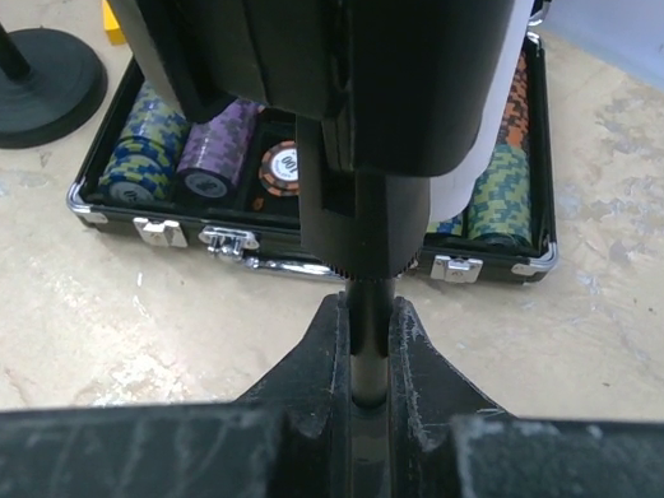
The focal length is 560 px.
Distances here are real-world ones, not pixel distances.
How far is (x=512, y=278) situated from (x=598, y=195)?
0.111m

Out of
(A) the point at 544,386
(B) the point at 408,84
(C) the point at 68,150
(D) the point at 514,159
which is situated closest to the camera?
(B) the point at 408,84

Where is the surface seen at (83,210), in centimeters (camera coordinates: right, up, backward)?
(-14.8, 2.3, -34.2)

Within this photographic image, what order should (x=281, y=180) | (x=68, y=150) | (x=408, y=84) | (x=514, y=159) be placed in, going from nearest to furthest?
(x=408, y=84), (x=514, y=159), (x=281, y=180), (x=68, y=150)

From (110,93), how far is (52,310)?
0.580ft

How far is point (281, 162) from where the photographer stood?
0.381 meters

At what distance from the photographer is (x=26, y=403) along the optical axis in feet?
1.080

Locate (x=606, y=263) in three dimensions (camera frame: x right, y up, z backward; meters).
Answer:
(0.187, -0.010, -0.362)

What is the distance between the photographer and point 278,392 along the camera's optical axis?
0.094 metres

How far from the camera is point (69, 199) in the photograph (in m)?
0.345

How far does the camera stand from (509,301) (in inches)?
13.79

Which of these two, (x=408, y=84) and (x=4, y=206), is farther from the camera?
(x=4, y=206)

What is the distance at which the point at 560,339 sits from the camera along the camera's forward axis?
338 mm

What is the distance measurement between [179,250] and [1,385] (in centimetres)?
12.5

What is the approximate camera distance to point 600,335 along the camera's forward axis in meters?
0.339

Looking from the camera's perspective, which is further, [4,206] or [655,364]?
[4,206]

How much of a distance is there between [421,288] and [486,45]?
0.996 ft

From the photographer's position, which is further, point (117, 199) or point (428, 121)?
point (117, 199)

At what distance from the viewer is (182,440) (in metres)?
0.037

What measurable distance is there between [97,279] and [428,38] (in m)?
0.348

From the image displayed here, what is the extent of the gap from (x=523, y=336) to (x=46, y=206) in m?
0.328

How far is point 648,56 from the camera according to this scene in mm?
452

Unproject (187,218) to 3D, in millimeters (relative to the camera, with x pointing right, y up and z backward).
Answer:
(-85, 18, -336)
